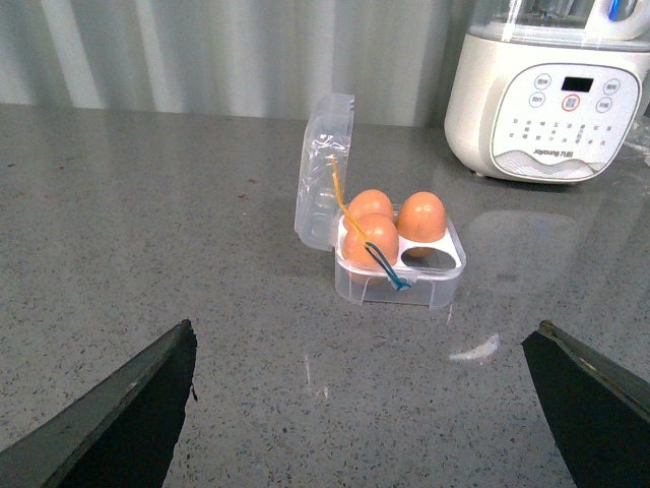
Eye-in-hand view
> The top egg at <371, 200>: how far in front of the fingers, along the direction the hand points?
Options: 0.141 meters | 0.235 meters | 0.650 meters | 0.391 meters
0.235 meters
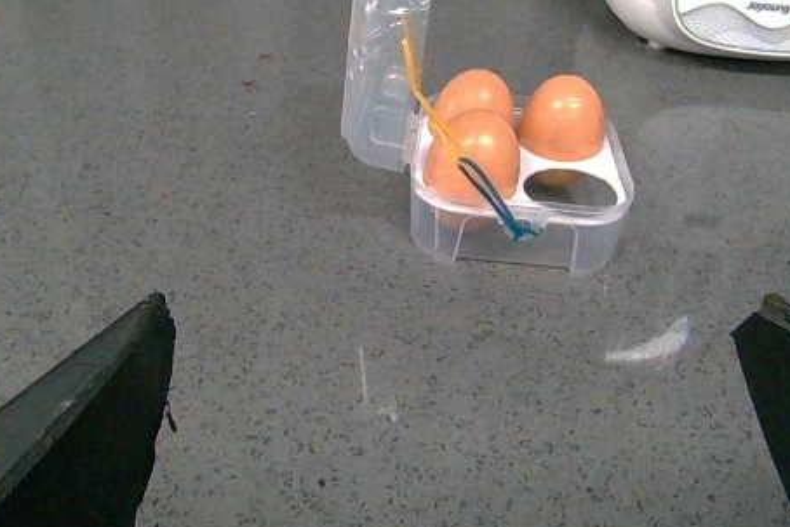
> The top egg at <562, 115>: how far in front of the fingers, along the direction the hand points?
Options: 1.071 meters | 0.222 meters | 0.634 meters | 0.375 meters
0.222 meters
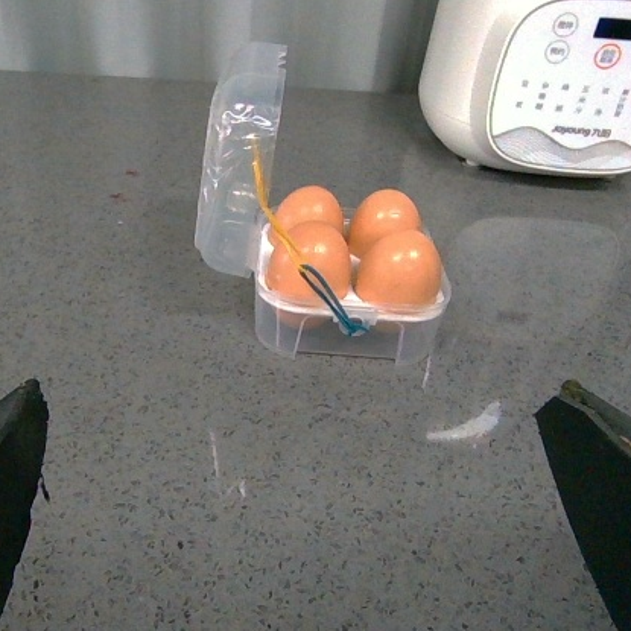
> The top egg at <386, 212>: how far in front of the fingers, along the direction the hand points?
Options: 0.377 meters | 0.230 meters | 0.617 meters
0.230 meters
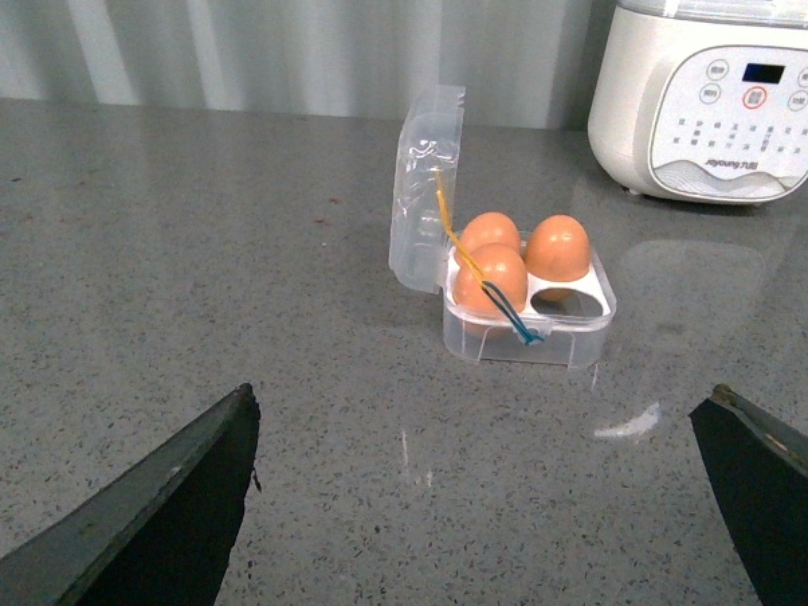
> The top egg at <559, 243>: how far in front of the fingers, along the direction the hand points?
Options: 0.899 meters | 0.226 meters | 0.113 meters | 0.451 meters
0.226 meters
